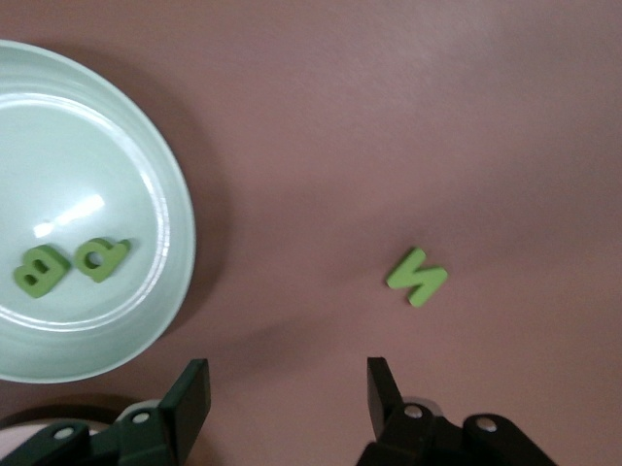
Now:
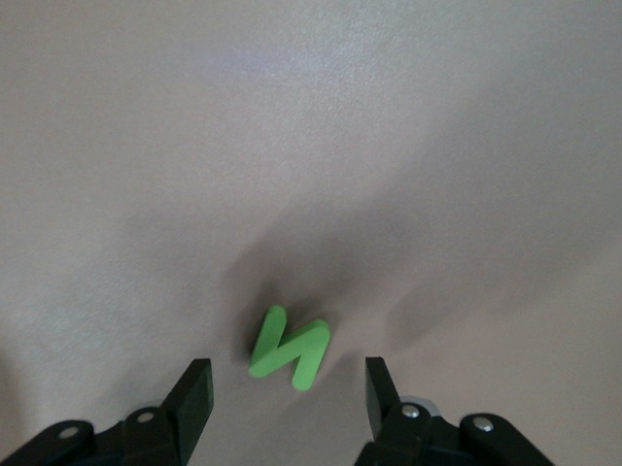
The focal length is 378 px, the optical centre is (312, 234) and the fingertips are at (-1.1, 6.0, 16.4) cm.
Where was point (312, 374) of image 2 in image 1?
[425, 298]
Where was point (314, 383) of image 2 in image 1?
[424, 304]
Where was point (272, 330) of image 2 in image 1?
[413, 260]
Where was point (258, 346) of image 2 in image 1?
[399, 267]
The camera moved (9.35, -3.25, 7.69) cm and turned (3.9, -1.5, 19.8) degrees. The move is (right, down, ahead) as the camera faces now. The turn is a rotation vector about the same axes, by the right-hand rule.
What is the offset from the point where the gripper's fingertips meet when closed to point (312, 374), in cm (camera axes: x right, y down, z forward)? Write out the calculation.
Match in image 1: (425, 298)
Lens distortion: small
Without the rotation = (425, 298) rotated by (-3.9, 1.5, -19.8) degrees = (457, 280)
Shift in x = 457 − 312 = 145 px
Pixels from centre = 457 − 312 = 145 px
Depth = (focal length × move right − pixels from centre × move ahead) ÷ shift = (378 × 9.35 − 145 × 7.69) ÷ 145 = (3534.3 − 1115.05) ÷ 145 = 2419.25 ÷ 145 = 16.7 cm
Right of the camera = (x − centre x) × depth ÷ focal length = (312 − 312) × 16.7 ÷ 378 = 0.0 cm
Down from the camera = (y − centre y) × depth ÷ focal length = (374 − 234) × 16.7 ÷ 378 = 6.2 cm
From the fingertips = (right, down, depth) − fingertips = (0.0, 6.2, 16.7) − (-1.1, 6.0, 16.4) = (1.1, 0.2, 0.3) cm
Would the fingertips close on that exact spot? yes
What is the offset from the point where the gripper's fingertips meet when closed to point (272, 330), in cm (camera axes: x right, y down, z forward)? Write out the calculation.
Match in image 1: (413, 260)
Lens distortion: small
Without the rotation = (413, 260) rotated by (-3.9, 1.5, -19.8) degrees = (431, 248)
Shift in x = 431 − 272 = 159 px
Pixels from centre = 431 − 312 = 119 px
Depth = (focal length × move right − pixels from centre × move ahead) ÷ shift = (378 × 9.35 − 119 × 7.69) ÷ 159 = (3534.3 − 915.11) ÷ 159 = 2619.19 ÷ 159 = 16.5 cm
Right of the camera = (x − centre x) × depth ÷ focal length = (272 − 312) × 16.5 ÷ 378 = -1.7 cm
Down from the camera = (y − centre y) × depth ÷ focal length = (330 − 234) × 16.5 ÷ 378 = 4.2 cm
From the fingertips = (right, down, depth) − fingertips = (-1.7, 4.2, 16.5) − (-1.1, 6.0, 16.4) = (-0.6, -1.8, 0.1) cm
Would the fingertips close on that exact spot? maybe
